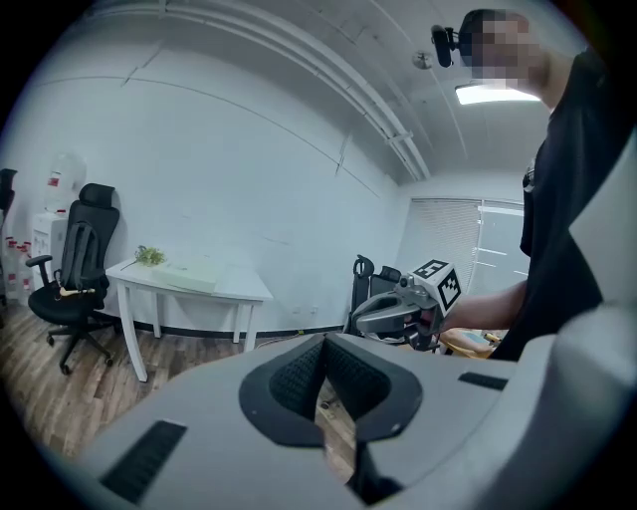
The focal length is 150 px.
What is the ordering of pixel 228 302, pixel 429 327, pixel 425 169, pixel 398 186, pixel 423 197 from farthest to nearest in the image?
pixel 398 186 → pixel 423 197 → pixel 425 169 → pixel 228 302 → pixel 429 327

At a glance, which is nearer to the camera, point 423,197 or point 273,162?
point 273,162

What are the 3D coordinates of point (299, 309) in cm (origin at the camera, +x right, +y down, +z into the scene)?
(-23.8, 62.2, 168.6)

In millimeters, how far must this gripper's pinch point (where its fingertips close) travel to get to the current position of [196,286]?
750

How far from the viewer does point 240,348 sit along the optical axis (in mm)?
1236

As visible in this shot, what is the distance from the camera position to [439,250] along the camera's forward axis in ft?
5.72

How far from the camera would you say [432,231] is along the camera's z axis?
184.7cm

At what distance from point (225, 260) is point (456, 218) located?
9.072 ft

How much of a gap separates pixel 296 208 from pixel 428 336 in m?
1.43

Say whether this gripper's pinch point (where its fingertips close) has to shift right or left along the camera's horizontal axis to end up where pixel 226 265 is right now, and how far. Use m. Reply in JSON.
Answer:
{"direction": "left", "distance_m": 0.796}

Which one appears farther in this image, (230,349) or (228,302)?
(230,349)

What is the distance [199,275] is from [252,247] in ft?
1.92

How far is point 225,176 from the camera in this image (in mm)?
1036

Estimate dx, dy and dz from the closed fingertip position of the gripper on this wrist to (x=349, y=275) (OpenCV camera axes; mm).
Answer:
(410, 215, 1925)

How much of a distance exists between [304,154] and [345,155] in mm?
586

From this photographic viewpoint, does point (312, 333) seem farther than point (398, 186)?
No

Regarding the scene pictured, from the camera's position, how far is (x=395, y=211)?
7.538ft

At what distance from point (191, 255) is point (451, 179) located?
10.658 feet

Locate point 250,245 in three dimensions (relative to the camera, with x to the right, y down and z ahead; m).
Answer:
(-0.618, -0.094, 1.270)

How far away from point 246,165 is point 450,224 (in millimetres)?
2511

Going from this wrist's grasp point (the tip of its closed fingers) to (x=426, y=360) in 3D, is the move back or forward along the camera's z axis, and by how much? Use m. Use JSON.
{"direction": "back", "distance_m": 0.056}

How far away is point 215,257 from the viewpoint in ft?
3.68

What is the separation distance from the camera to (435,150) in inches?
71.70

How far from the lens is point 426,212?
1.94m

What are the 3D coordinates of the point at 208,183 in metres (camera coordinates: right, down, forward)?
(-0.891, -0.581, 0.977)

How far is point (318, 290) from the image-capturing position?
5.891ft

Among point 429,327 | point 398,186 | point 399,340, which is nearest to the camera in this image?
point 429,327
